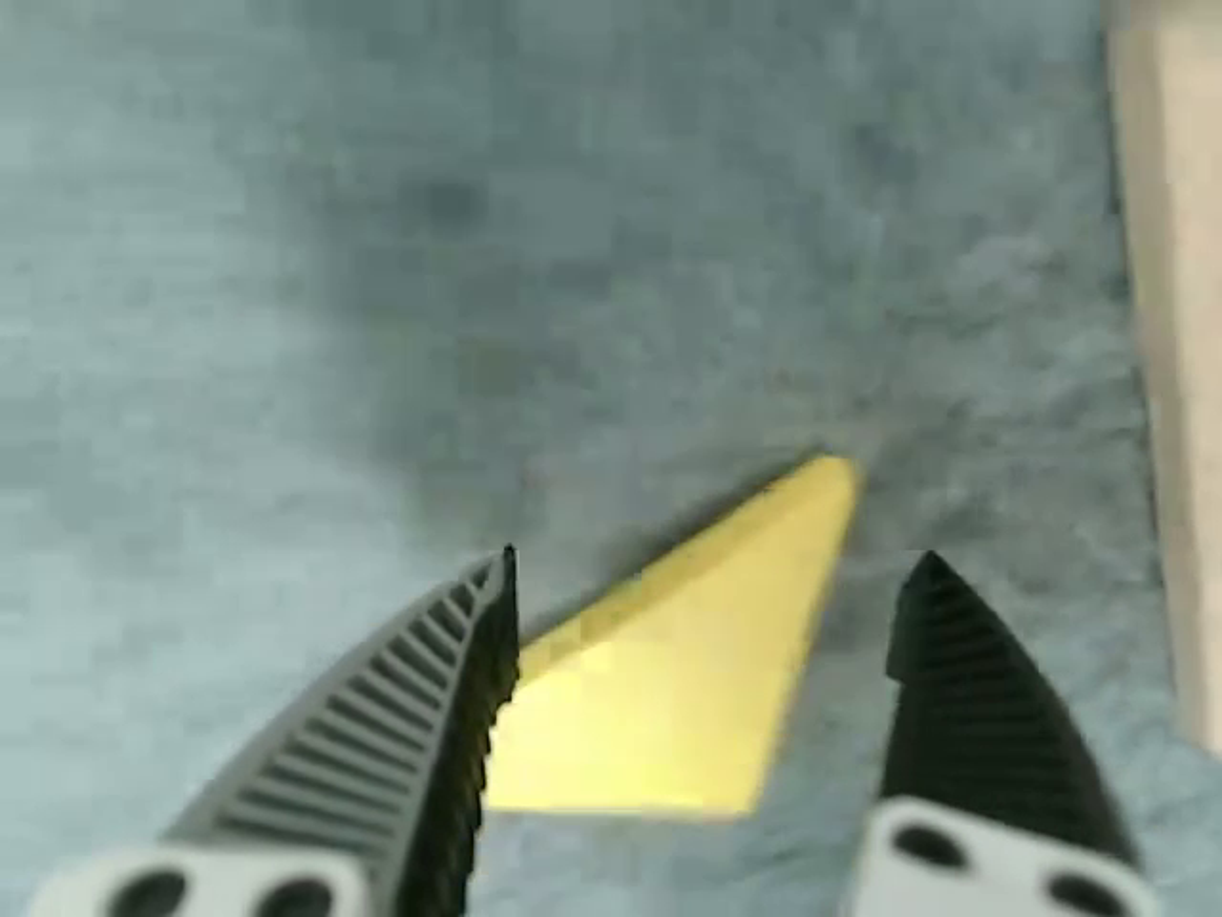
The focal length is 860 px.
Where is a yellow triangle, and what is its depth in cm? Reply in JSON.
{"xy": [646, 707], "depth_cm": 14.8}
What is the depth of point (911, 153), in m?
0.11
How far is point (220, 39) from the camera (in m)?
0.10
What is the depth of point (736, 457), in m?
0.13
